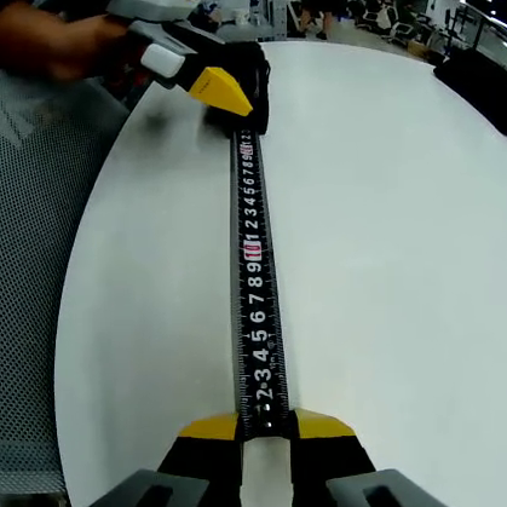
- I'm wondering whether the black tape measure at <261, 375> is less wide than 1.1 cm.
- no
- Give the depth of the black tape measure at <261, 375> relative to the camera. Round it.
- 12 cm
